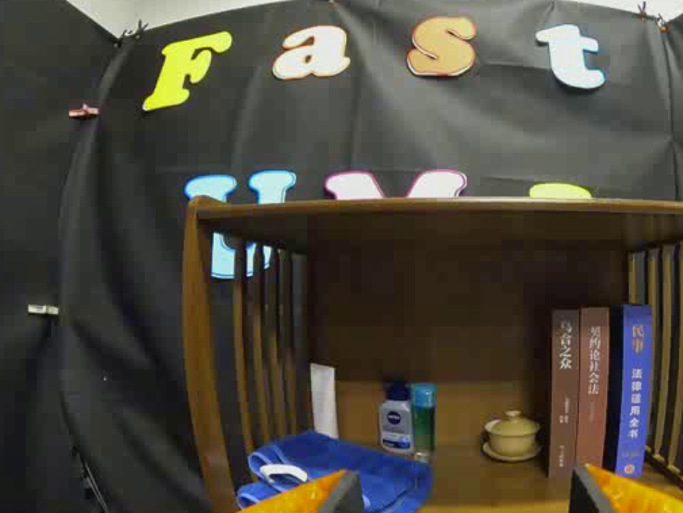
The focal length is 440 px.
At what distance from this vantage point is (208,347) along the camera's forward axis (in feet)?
1.358

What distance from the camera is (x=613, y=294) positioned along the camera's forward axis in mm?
612

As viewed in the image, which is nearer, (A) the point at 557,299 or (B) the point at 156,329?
(A) the point at 557,299

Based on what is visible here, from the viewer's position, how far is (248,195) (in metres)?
1.152

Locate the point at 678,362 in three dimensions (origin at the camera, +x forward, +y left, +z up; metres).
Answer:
(0.402, -0.394, -0.143)

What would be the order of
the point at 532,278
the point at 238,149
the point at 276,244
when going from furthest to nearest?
the point at 238,149 → the point at 532,278 → the point at 276,244

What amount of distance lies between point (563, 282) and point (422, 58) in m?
0.909

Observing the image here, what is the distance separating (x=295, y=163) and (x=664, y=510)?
1.158 meters

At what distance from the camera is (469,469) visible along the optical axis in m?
0.537

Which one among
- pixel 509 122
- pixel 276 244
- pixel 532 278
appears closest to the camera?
pixel 276 244

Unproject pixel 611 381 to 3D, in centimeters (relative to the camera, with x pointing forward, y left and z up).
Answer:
(46.0, -33.3, -18.0)

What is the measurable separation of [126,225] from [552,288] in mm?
1131

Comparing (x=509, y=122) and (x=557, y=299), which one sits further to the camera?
(x=509, y=122)

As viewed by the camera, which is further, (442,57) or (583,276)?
(442,57)

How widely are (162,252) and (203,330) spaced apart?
0.839 metres

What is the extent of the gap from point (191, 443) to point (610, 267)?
117.9 cm

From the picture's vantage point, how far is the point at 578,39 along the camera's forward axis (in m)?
1.107

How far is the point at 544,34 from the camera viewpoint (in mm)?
1130

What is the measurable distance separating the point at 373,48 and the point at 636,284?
1063 mm

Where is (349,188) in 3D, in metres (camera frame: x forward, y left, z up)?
(1.109, -0.015, 0.194)

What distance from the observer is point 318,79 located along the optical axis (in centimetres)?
120.9

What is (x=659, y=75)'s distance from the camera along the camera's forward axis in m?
1.018

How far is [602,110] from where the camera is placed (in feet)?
3.404
